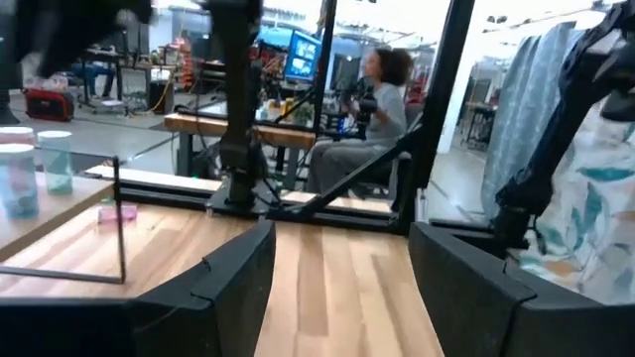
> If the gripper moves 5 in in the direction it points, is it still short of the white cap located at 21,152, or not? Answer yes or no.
Yes.
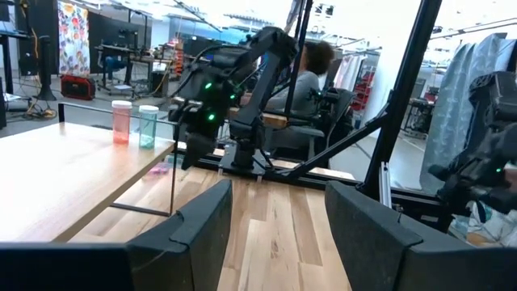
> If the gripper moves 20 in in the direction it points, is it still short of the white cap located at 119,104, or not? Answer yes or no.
No.
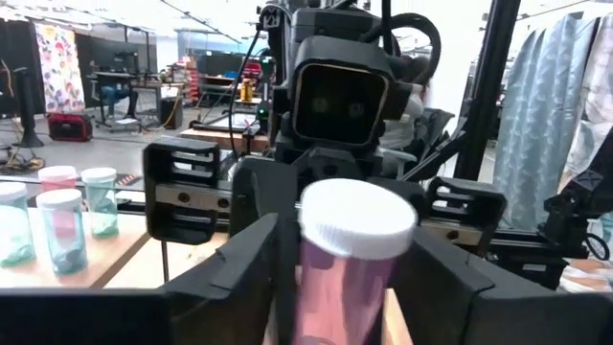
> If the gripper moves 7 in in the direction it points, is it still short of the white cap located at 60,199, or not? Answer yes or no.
No.
